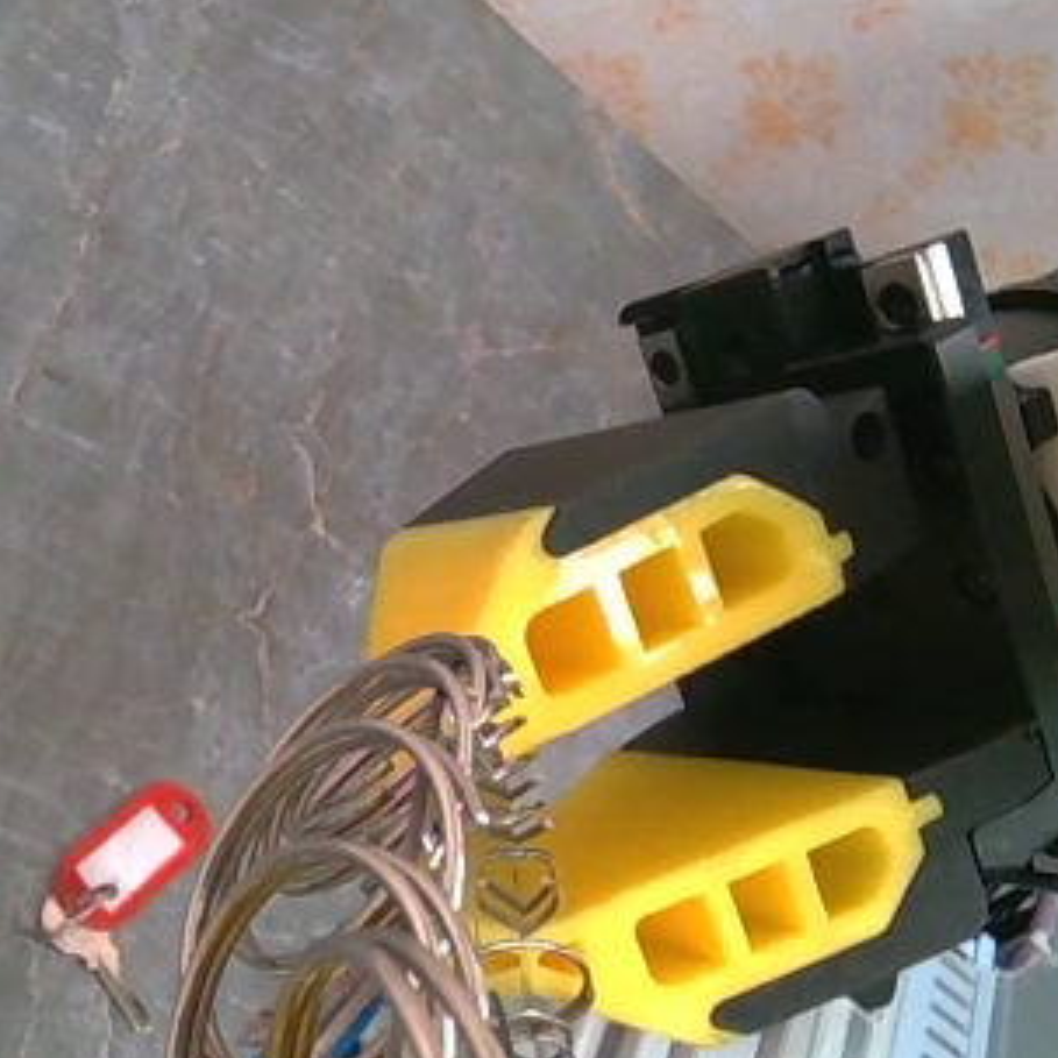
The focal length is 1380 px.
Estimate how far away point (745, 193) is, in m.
0.700
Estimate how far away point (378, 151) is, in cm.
53.5
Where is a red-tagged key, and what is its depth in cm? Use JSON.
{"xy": [144, 846], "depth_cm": 34.4}
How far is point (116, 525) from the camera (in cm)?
38.8
